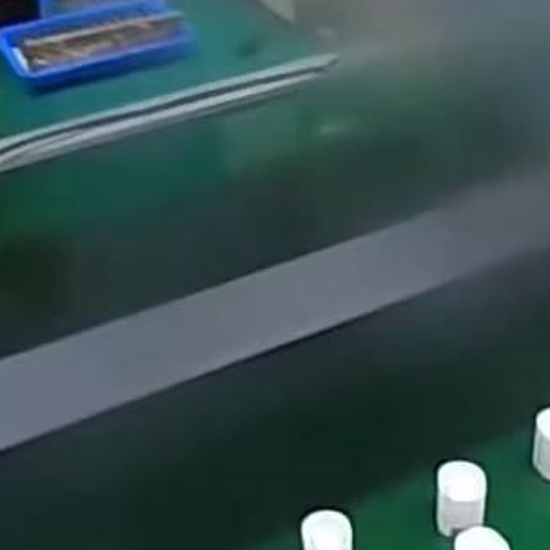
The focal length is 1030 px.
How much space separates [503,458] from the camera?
707mm

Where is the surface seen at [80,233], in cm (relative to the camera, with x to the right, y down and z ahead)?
(-23.4, -5.0, 123.4)

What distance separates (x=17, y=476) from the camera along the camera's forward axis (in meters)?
1.079

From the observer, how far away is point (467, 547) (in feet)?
1.941

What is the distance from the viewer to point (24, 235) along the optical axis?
46.22 inches

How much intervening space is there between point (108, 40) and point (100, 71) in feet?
0.131

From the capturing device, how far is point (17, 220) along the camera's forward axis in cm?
115.8

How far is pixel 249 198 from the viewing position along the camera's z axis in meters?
1.398

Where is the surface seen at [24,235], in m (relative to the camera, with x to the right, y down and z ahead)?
(-0.287, -0.046, 1.174)

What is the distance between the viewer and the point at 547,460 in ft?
2.173

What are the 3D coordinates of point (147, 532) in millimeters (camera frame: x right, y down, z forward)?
(-143, 288, 1156)

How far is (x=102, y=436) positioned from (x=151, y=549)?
0.142 m

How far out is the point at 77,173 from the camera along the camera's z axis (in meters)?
1.210

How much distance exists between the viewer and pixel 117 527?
1.142 m

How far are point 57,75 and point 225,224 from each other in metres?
0.318
